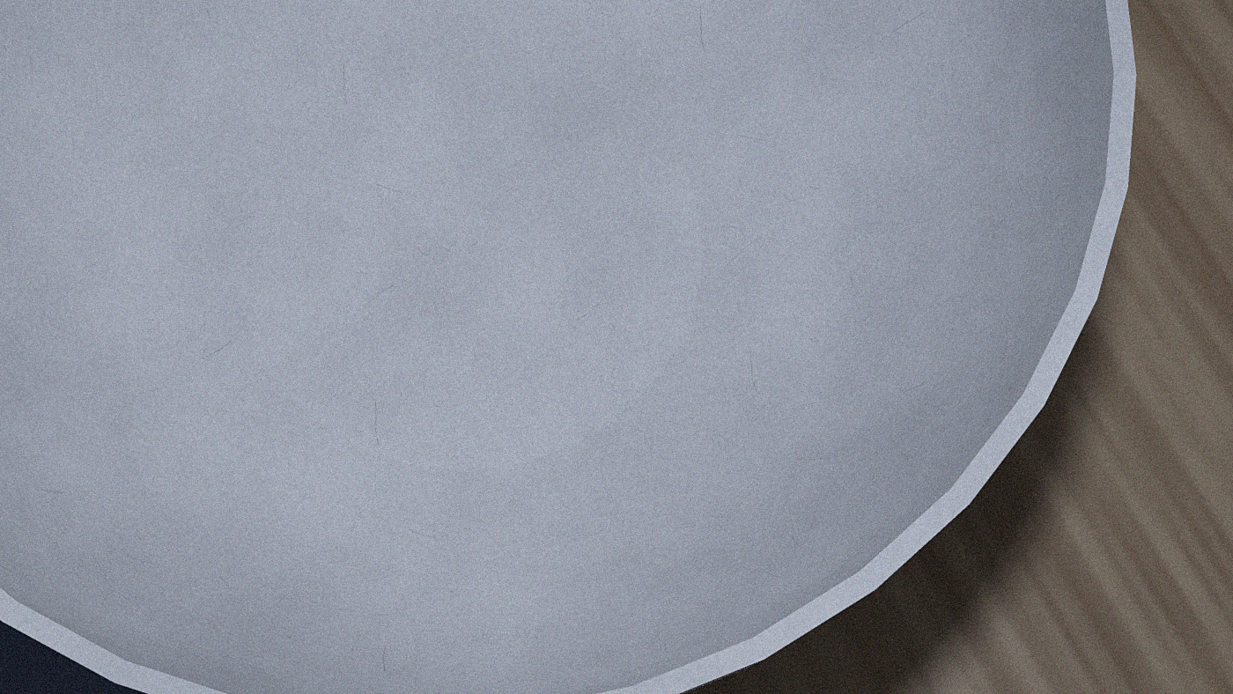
1. Tell which is farther away: the spot at pixel <887, 477> or the spot at pixel <784, 143>.
Options: the spot at pixel <784, 143> | the spot at pixel <887, 477>
the spot at pixel <784, 143>
2. Give me the depth of the spot at pixel <91, 84>.
Options: 0.085 metres | 0.385 metres | 0.181 metres
0.385 metres
3. What depth would a depth sensor at the camera report for the spot at pixel <417, 271>?
Options: 0.261 metres | 0.175 metres | 0.389 metres
0.389 metres
4. what depth is the spot at pixel <593, 203> at
Options: 0.393 metres | 0.807 metres | 0.563 metres | 0.274 metres
0.393 metres
5. what is distance of the spot at pixel <614, 343> to the camera
Options: 0.244 metres | 0.384 metres
0.384 metres
